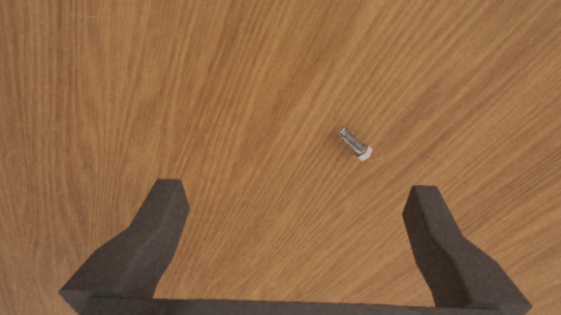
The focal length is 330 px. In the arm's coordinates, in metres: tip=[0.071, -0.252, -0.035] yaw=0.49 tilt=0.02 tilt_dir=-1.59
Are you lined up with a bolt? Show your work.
Bolt: at (355, 142)
Going straight down, the gripper lands at: (298, 134)
Error right in the picture ≈ 0.028 m
Error up in the picture ≈ 0.001 m
Picture right, in the arm's axes = (cos(yaw), sin(yaw)) = (cos(0.49), sin(0.49)) = (0.882, 0.471)
Picture up, in the arm's axes = (-sin(yaw), cos(yaw)) = (-0.471, 0.882)
Move = error right · picture right + error up · picture up = 0.028 · (0.882, 0.471) + 0.001 · (-0.471, 0.882) = (0.024, 0.014) m
New position = tip + move = (0.071, -0.252) + (0.024, 0.014) = (0.095, -0.238) m
Length of the move = √(0.024² + 0.014²) = 0.028 m
Lined up (within 0.02 m)? 0.028 ≥ 0.02, so no
